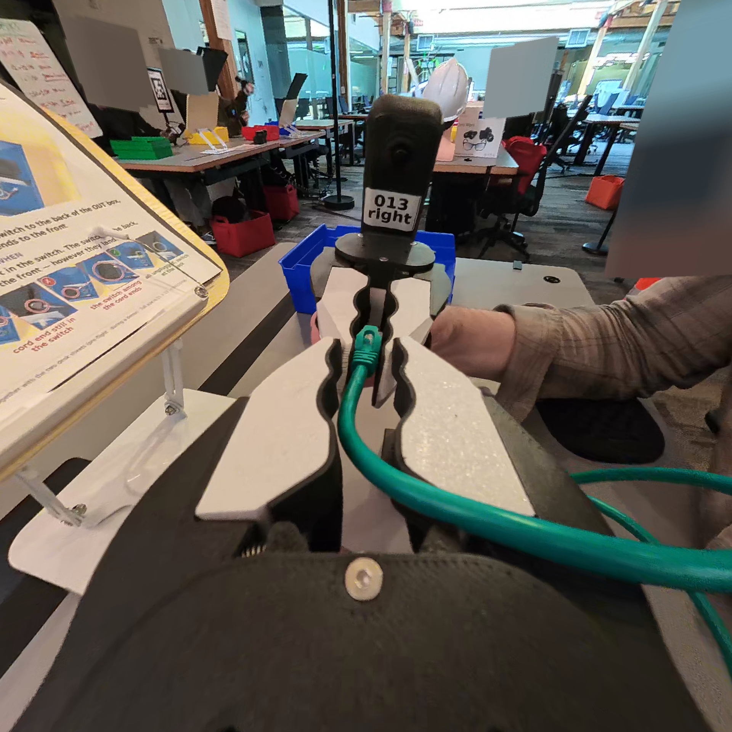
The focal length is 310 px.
measured depth of pixel x=584, y=8 = 4.77m
pixel x=306, y=175 camera range = 3.93m
camera range to pixel x=192, y=402 = 0.41m
camera range to pixel x=252, y=252 = 2.68m
